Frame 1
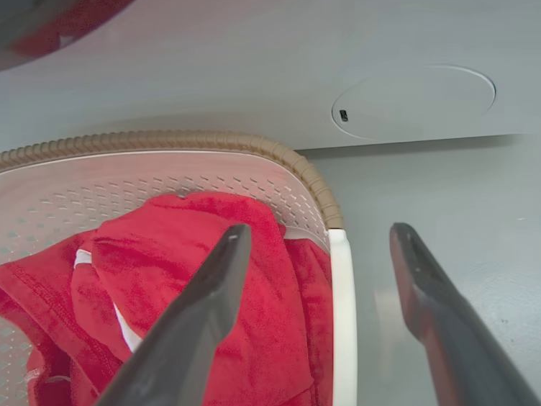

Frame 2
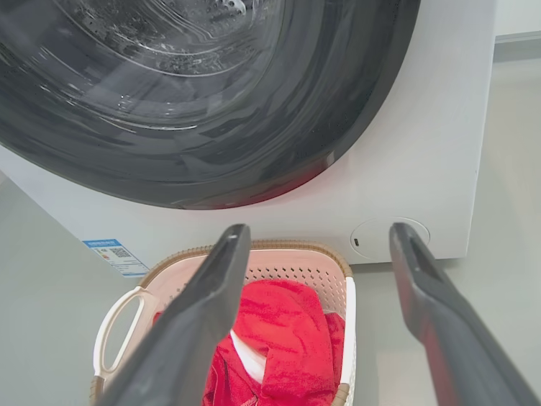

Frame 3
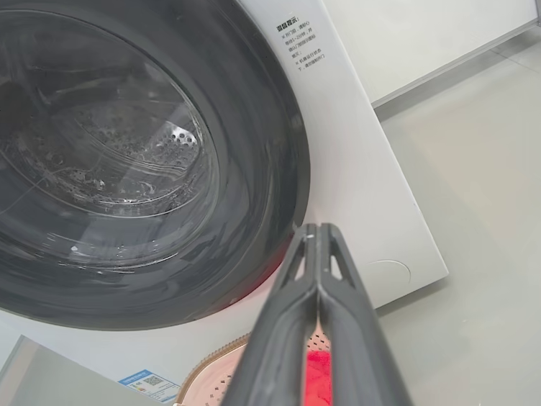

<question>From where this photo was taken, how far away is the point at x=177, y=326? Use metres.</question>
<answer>The camera is 0.565 m from the point at x=177, y=326.</answer>
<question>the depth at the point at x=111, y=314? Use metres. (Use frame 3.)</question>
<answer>It's about 0.513 m away.</answer>
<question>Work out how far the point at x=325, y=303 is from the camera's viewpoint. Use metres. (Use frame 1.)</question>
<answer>0.195 m.</answer>
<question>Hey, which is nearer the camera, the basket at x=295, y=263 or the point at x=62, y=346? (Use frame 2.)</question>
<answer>The basket at x=295, y=263 sits closer.</answer>
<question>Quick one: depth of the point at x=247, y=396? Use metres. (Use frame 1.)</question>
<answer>It's 0.185 m away.</answer>
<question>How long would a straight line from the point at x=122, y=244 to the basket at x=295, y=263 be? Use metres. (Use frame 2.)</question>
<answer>0.295 m</answer>
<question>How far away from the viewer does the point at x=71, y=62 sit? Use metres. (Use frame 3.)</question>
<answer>Close to 0.393 m.</answer>
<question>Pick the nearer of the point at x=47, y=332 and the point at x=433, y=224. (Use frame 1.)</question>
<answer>The point at x=47, y=332 is nearer the lens.</answer>
